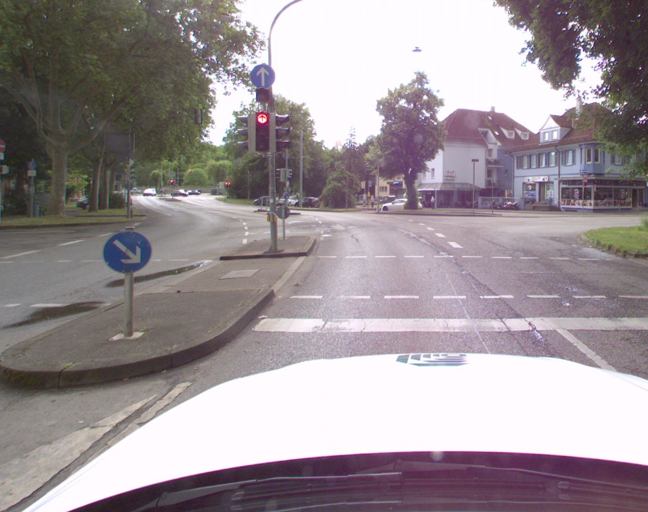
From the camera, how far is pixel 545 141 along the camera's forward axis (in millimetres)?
43846

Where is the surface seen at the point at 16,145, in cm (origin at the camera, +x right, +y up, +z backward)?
(-1880, 723, -3190)

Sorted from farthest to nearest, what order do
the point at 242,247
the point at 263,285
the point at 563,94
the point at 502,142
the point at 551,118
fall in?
1. the point at 502,142
2. the point at 551,118
3. the point at 563,94
4. the point at 242,247
5. the point at 263,285

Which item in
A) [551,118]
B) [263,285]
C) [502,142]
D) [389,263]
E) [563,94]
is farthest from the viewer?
[502,142]

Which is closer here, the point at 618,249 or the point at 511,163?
the point at 618,249

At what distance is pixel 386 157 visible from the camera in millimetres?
36407

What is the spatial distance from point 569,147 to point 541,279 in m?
41.2

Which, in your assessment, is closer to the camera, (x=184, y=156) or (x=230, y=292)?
(x=230, y=292)

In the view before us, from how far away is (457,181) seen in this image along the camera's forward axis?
5406cm

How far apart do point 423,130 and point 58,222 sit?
23419 mm

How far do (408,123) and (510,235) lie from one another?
1987cm

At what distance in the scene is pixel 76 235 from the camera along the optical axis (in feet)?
66.7

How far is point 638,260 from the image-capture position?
8719mm

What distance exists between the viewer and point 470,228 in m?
18.4

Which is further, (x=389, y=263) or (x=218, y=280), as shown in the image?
(x=389, y=263)

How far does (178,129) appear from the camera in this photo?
125 feet

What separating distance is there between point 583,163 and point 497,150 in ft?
59.2

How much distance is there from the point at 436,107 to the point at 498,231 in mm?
18931

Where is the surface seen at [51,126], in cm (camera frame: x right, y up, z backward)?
(-1386, 693, -2594)

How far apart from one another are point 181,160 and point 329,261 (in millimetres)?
52251

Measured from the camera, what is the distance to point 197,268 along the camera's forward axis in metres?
10.3

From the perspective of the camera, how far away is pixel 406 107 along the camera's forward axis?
32581 millimetres

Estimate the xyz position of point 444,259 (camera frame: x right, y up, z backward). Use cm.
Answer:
(276, -11, -952)
